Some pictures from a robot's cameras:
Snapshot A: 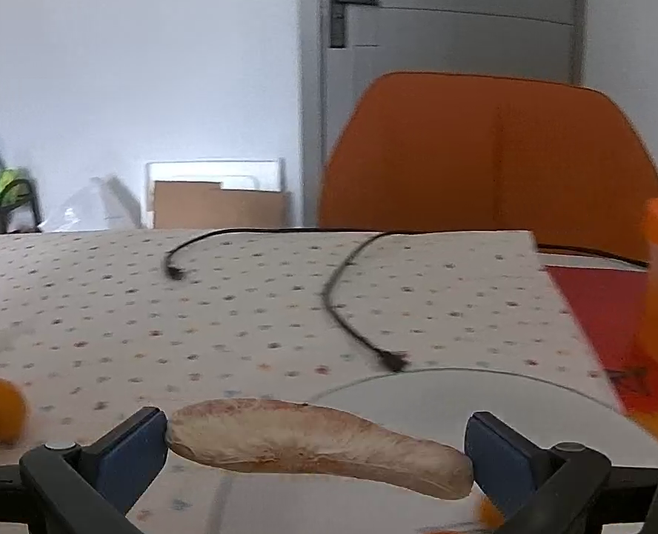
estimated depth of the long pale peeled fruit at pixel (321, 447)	4.7 inches
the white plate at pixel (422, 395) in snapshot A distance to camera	10.5 inches
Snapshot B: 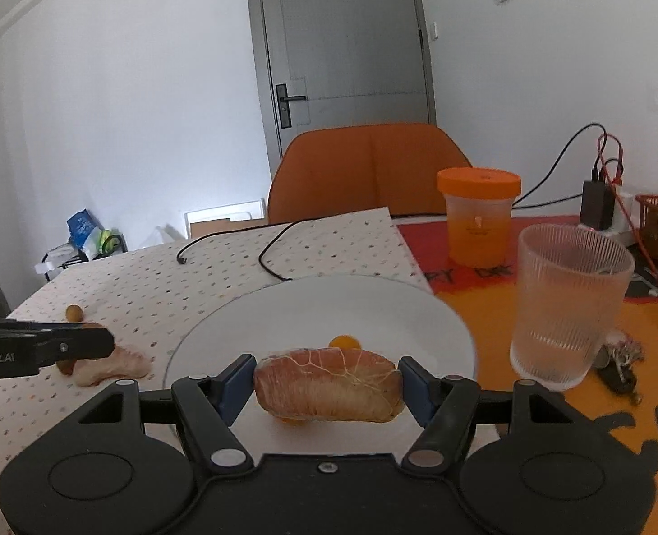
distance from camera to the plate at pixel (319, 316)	11.0 inches
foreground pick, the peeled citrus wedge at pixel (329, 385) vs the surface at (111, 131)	the peeled citrus wedge at pixel (329, 385)
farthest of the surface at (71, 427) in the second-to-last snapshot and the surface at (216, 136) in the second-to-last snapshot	the surface at (216, 136) in the second-to-last snapshot
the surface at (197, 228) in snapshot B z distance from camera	67.6 inches
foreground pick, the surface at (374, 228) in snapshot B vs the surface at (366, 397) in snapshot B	the surface at (366, 397) in snapshot B
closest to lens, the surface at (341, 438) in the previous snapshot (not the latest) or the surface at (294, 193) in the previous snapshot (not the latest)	the surface at (341, 438) in the previous snapshot (not the latest)
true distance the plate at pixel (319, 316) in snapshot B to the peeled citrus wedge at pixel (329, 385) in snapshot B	6.5 inches
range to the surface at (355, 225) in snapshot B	20.5 inches
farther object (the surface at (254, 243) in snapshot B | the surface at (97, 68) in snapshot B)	the surface at (97, 68) in snapshot B
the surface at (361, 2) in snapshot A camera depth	58.7 inches
